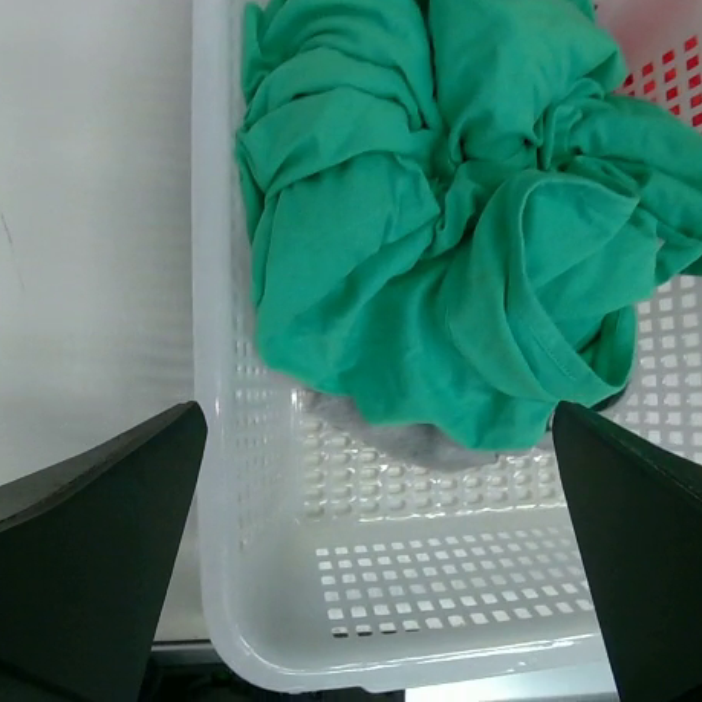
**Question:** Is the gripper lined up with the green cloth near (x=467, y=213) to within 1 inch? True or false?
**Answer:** False

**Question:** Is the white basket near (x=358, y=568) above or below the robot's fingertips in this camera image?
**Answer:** Below

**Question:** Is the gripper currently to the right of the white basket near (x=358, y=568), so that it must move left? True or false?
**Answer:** True

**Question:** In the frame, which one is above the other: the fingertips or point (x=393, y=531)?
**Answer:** The fingertips

